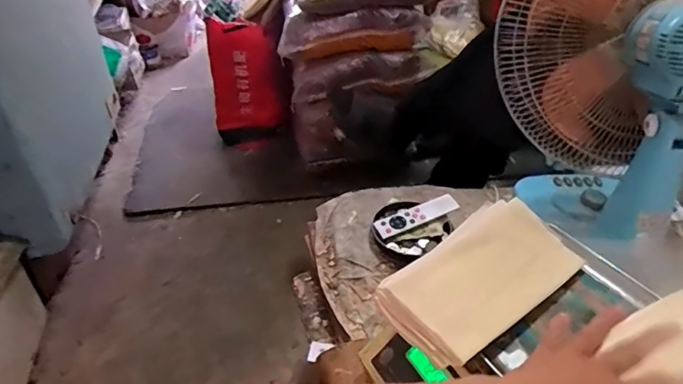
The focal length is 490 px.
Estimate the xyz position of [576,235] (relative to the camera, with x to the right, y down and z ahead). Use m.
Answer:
(0.369, 0.068, 0.779)

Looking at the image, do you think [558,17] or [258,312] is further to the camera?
[258,312]

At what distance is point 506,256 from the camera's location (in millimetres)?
586

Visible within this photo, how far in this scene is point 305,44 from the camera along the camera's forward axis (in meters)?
1.488

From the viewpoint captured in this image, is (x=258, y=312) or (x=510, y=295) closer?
(x=510, y=295)

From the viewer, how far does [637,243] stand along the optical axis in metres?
0.698

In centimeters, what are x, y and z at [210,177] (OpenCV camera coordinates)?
(-48.1, -5.3, 176.6)

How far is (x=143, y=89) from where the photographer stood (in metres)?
2.260

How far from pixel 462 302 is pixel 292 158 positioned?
4.484 feet

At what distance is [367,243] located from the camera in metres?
0.819

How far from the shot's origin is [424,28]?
1482 mm

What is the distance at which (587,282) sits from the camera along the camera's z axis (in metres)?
0.617

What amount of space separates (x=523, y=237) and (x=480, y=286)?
0.382 ft

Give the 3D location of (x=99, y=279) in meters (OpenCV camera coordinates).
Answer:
(-0.676, 0.243, 1.339)

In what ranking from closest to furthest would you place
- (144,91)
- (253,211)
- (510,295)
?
(510,295) → (253,211) → (144,91)

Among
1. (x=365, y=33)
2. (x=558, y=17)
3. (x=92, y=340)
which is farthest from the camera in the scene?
(x=365, y=33)

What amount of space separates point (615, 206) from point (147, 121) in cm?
198.6

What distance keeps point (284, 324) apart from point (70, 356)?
53.0 cm

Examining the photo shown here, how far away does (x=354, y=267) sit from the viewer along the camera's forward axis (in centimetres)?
80.1

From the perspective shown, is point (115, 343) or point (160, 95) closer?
point (115, 343)

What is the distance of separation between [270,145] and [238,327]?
2.742 feet

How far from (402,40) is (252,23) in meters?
0.596

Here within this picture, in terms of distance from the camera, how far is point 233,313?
1.341 m
